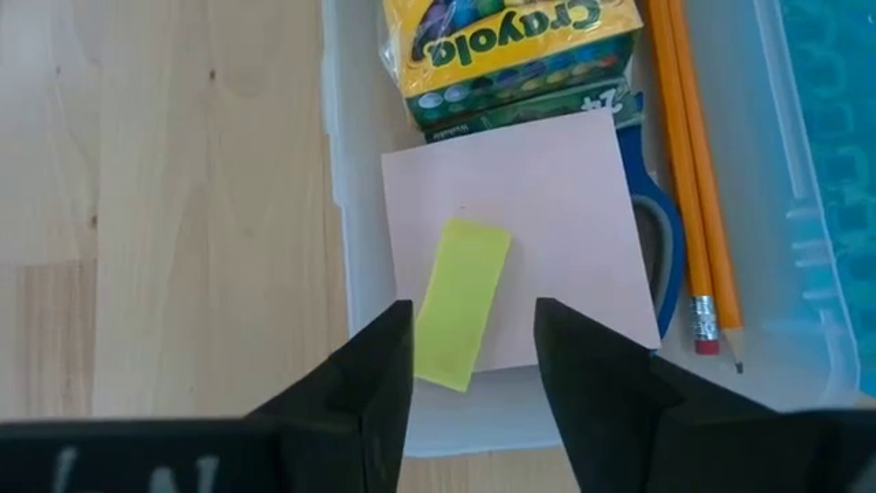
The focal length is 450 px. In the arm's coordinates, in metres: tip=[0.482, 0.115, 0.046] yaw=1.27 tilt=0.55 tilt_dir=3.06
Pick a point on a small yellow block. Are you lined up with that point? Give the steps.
Small yellow block: pixel (463, 303)
Spot straight below the gripper: (479, 324)
Offset right in the image ≈ -0.004 m
Offset up in the image ≈ 0.006 m
Image right, in the arm's axes = (cos(yaw), sin(yaw)) = (cos(1.27), sin(1.27)) = (0.296, 0.955)
Image up, in the arm's axes = (-sin(yaw), cos(yaw)) = (-0.955, 0.296)
Move = offset right × image right + offset up × image up = -0.004 × (0.296, 0.955) + 0.006 × (-0.955, 0.296) = (-0.007, -0.002) m
Goal = tip + move = (0.482, 0.115) + (-0.007, -0.002) = (0.475, 0.113) m
Distance to move = √((-0.007)² + (-0.002)²) = 0.007 m
Lined up (within 0.02 m)? 0.007 < 0.02, so yes
